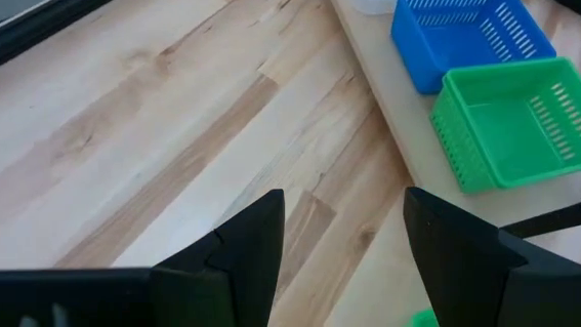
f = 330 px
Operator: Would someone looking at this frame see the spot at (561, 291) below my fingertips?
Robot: Yes.
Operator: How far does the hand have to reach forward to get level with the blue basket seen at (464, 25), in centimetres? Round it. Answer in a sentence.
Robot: Along the gripper's pointing direction, the blue basket seen at (464, 25) lies ahead of the fingertips by 32 cm.
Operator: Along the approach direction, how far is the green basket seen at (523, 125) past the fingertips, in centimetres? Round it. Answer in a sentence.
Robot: The forward distance from the fingertips along the gripper's axis to the green basket seen at (523, 125) is 25 cm.
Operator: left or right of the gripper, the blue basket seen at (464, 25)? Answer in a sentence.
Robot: In this image, the blue basket seen at (464, 25) sits on the gripper's right.
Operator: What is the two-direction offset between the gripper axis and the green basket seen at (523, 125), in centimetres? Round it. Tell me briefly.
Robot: Move 22 cm to the right and 5 cm down.
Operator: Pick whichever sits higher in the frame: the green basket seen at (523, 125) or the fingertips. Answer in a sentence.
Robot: In the frame, the green basket seen at (523, 125) appears higher than the fingertips.
